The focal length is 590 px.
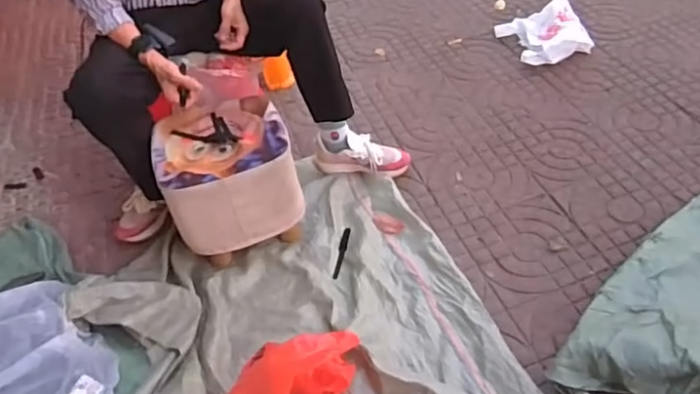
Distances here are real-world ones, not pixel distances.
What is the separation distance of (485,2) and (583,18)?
1.048 ft

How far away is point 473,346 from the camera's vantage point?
40.53 inches

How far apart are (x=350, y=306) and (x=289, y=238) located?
0.24 m

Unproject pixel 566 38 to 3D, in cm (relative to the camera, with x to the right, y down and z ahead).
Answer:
(59.9, -43.7, 155.7)

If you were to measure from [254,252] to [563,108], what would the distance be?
84.1 cm

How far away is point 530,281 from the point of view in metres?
1.12

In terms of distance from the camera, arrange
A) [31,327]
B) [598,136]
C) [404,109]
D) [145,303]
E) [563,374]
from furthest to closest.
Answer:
[404,109]
[598,136]
[145,303]
[31,327]
[563,374]

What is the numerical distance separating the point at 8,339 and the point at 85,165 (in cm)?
63.8

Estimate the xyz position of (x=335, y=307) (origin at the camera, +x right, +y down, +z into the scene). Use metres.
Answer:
(-0.024, 0.208, 1.115)

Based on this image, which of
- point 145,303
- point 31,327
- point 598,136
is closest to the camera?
point 31,327

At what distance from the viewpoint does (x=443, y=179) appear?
1350 mm

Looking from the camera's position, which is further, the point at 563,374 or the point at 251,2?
the point at 251,2

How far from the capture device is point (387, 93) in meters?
1.61

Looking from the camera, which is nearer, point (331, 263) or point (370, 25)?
point (331, 263)

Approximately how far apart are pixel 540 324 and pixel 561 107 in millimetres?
645

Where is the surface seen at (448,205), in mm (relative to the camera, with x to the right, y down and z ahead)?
(222, 18, 1290)

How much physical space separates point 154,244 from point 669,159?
116.0cm

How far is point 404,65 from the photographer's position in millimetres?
1681

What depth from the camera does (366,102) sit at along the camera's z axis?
5.169 feet

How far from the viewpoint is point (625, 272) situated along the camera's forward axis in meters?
1.06

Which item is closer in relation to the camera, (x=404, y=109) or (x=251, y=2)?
(x=251, y=2)

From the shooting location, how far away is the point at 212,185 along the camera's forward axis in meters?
1.08

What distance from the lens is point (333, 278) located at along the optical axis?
3.871 feet
